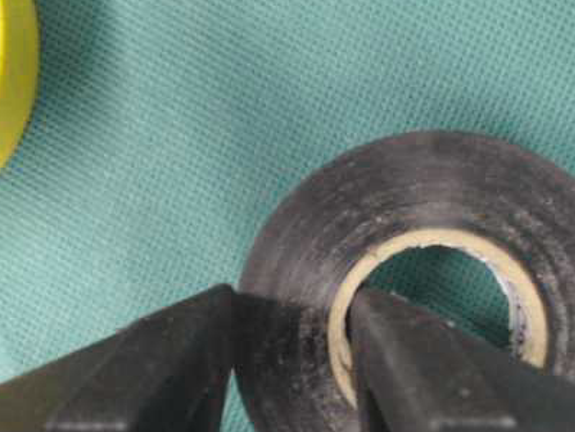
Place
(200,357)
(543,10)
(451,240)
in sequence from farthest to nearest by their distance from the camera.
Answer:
(543,10) > (451,240) > (200,357)

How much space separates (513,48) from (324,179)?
0.151 feet

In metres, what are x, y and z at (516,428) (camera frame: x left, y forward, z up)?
(-0.021, 0.085, -0.019)

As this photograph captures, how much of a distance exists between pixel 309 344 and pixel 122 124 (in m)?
0.06

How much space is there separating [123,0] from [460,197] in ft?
0.24

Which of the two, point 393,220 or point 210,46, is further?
point 210,46

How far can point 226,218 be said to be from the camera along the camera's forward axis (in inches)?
6.82

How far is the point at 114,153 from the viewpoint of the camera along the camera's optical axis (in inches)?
6.86

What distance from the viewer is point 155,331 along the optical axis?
121 mm

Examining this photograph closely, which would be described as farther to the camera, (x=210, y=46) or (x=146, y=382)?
(x=210, y=46)

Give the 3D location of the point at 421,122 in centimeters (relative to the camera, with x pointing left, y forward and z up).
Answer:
(-2.4, 17.1, 1.7)

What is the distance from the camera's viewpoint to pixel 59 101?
175 millimetres

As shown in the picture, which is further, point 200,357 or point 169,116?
point 169,116

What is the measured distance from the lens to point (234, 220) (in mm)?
173

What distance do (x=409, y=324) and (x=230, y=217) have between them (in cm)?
5.9

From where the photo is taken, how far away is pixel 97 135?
17.4cm

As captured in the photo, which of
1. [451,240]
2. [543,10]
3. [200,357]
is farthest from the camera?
[543,10]

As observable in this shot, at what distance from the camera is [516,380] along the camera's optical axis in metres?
0.10

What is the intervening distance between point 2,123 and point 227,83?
0.132ft

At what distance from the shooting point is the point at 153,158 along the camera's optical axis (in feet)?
0.57

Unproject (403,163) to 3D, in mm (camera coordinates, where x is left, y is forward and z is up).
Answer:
(-18, 148, 8)

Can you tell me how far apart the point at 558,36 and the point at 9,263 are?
0.11 meters

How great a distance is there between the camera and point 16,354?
177mm
